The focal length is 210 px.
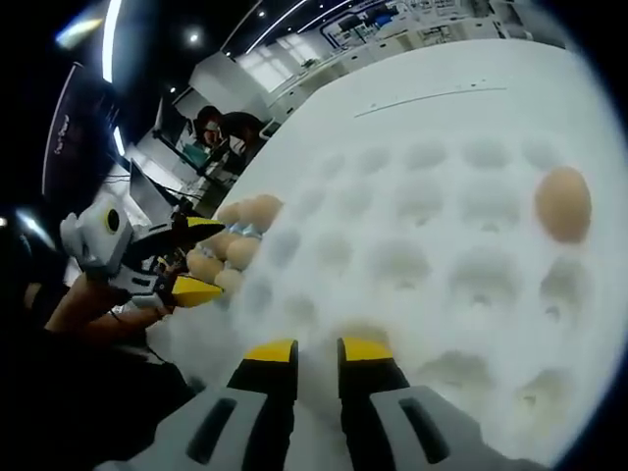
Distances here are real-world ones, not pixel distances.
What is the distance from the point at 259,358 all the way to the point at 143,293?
0.153 metres

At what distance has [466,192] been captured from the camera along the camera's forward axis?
10.5 cm

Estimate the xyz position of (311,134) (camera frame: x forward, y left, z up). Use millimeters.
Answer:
(437, 15, 252)

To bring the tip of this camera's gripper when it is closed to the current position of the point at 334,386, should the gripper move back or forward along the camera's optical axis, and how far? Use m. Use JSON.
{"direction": "back", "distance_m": 0.033}

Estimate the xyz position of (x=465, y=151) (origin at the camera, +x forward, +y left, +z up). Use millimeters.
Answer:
(120, -115, 71)

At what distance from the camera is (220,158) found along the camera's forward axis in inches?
72.63

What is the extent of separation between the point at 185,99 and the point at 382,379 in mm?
5256

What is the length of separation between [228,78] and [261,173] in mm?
4397

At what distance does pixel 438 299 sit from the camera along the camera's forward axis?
8.8cm

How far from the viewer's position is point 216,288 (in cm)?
17.3

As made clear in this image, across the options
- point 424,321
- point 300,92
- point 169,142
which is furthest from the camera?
point 300,92

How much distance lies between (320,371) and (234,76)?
5.007m

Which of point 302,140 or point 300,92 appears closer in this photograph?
point 302,140

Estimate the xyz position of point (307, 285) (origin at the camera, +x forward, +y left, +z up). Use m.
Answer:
(0.149, 0.008, -0.031)

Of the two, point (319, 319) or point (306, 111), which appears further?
point (306, 111)

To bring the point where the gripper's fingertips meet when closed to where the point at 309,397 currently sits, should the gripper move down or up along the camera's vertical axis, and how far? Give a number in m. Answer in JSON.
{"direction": "down", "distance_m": 0.037}

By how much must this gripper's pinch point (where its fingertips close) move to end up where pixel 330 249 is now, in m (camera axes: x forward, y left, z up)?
(0.028, 0.002, 0.050)

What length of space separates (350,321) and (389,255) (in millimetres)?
46

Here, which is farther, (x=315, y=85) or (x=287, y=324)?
(x=315, y=85)

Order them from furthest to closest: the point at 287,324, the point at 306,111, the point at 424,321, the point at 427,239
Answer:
the point at 306,111
the point at 287,324
the point at 427,239
the point at 424,321

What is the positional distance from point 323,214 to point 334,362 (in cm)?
12.3

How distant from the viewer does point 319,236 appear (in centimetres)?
17.0

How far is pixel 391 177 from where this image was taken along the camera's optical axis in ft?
0.514

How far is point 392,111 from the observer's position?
0.908 feet

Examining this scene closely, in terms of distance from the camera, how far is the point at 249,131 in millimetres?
1757

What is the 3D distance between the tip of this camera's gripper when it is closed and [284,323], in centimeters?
3.9

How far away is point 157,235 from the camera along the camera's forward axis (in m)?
0.195
